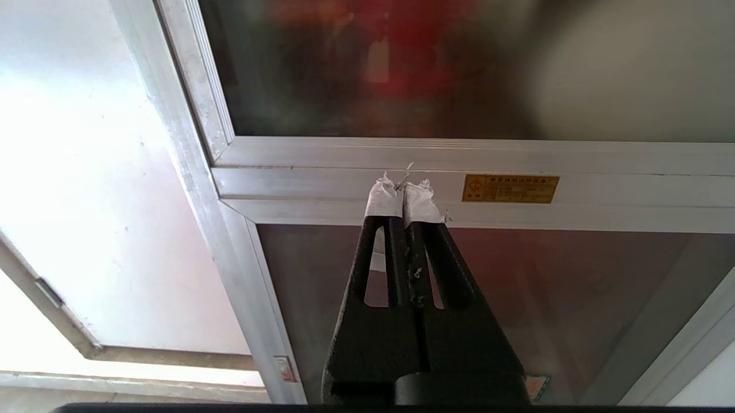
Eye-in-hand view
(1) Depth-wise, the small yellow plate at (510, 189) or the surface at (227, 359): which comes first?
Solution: the small yellow plate at (510, 189)
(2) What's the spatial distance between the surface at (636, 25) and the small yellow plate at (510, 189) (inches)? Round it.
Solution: Just about 7 in.
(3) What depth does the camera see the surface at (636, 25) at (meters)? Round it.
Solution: About 0.30 m.
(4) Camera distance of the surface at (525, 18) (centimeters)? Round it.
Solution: 30 cm from the camera.
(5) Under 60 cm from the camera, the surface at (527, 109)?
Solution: Yep
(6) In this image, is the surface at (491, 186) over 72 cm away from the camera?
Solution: Nope
